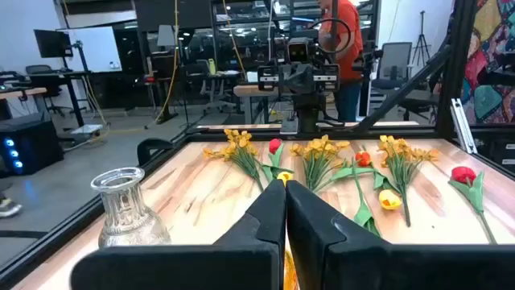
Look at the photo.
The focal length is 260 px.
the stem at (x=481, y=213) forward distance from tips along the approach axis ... 23.3 centimeters.
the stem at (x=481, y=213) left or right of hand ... Right.
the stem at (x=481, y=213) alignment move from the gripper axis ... 31.9 centimeters right, then 16.9 centimeters down.
